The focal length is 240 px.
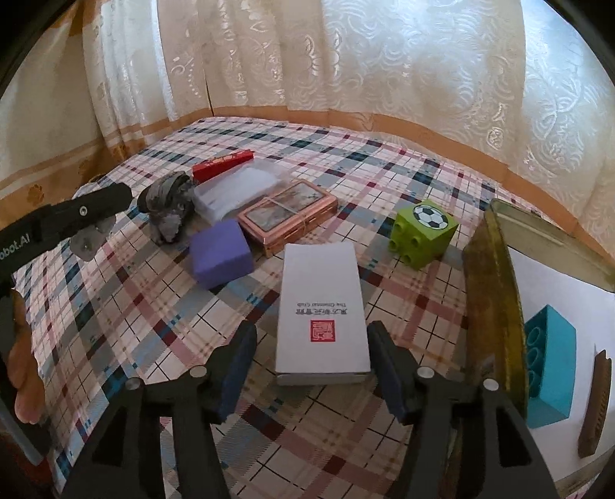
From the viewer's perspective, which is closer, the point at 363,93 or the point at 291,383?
the point at 291,383

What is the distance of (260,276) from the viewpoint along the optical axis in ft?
0.51

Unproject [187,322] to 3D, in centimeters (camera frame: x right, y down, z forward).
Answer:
(-7.8, 3.7, 13.2)

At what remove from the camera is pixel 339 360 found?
9.6 centimetres

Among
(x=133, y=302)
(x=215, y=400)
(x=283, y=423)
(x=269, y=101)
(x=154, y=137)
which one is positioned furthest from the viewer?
(x=154, y=137)

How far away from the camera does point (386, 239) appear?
17.5 centimetres

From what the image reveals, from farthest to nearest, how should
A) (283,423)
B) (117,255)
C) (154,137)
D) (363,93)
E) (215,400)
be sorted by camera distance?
(154,137)
(363,93)
(117,255)
(283,423)
(215,400)

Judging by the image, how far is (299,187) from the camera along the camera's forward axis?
0.19m

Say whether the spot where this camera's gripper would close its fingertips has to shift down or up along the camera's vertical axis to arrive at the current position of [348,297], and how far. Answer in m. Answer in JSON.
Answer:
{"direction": "up", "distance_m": 0.020}

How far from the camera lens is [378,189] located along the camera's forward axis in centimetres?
22.0

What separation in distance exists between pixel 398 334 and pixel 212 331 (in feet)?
0.36

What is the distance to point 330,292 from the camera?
0.378 ft

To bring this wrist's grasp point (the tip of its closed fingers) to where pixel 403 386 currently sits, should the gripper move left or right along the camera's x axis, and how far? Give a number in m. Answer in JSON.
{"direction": "right", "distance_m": 0.030}

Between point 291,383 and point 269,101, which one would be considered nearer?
point 291,383

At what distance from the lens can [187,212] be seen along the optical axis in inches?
7.07

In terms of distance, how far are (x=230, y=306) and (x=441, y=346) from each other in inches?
5.15

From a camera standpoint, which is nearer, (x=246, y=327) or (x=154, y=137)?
(x=246, y=327)

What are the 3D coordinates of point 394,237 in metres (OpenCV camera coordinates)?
(0.059, -0.019, 0.157)

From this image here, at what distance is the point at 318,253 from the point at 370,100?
29.6cm

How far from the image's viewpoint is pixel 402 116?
0.923 feet

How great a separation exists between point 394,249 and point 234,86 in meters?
0.45

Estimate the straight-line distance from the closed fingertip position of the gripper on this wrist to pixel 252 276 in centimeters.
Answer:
5.5

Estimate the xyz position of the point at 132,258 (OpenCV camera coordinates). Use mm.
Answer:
(-159, -5, 168)

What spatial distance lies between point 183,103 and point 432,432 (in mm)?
681

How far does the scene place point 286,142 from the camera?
0.30 m

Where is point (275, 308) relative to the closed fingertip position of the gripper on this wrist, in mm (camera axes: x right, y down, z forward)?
(-22, -10, 10)

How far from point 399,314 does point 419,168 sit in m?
0.21
